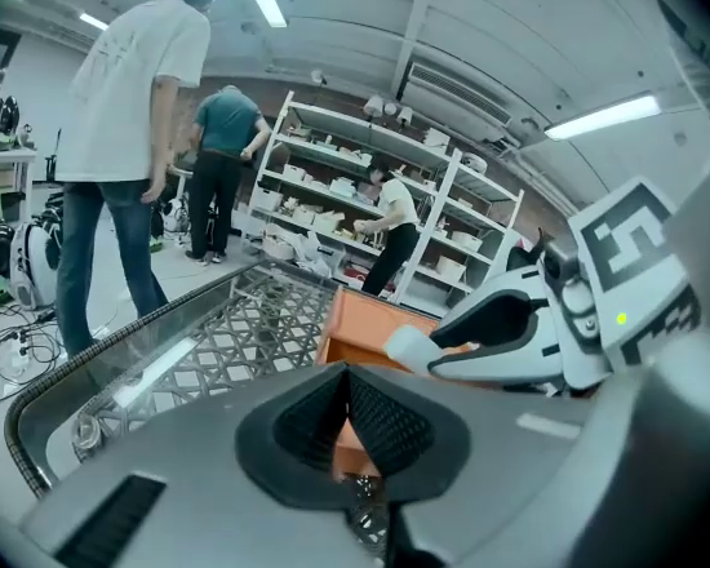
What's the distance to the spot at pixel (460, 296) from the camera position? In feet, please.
The spot at pixel (460, 296) lies at roughly 8.3 feet from the camera.

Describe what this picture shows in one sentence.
A robot's gripper is seen up close over a glass-topped table with an orange container on it, while three people stand in a workshop-like room with shelves full of items behind it.

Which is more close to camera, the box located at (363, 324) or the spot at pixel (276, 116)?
Between the box located at (363, 324) and the spot at pixel (276, 116), the one more in the foreground is the box located at (363, 324).

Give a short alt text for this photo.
Robot gripper at a table in a busy workshop

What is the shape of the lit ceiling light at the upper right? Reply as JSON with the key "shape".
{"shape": "long rectangle"}

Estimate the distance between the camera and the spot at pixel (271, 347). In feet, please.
The spot at pixel (271, 347) appears at a camera distance of 0.9 feet.

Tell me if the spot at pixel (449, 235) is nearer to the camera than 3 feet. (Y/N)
N

